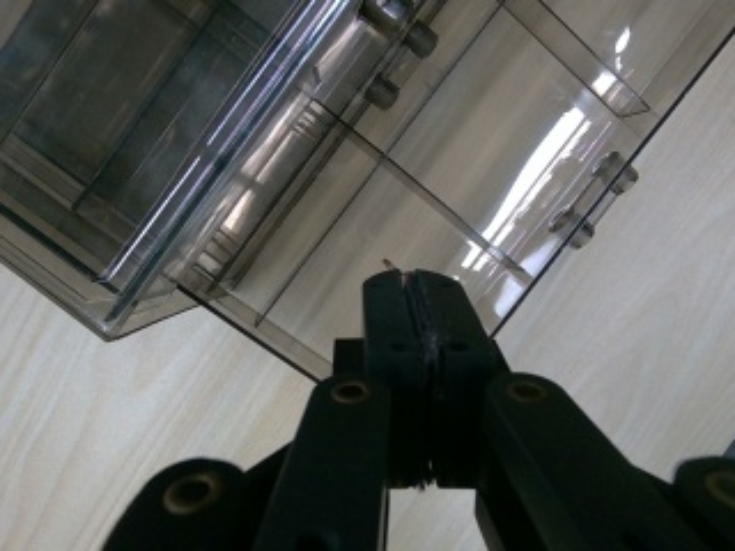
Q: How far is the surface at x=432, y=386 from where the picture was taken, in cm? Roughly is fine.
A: 8
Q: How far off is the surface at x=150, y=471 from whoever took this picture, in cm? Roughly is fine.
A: 23
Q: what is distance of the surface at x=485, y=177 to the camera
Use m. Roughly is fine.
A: 0.22
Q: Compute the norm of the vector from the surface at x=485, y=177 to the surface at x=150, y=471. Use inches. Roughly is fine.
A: 8
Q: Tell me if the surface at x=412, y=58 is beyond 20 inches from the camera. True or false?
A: false
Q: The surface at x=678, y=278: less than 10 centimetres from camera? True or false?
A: false
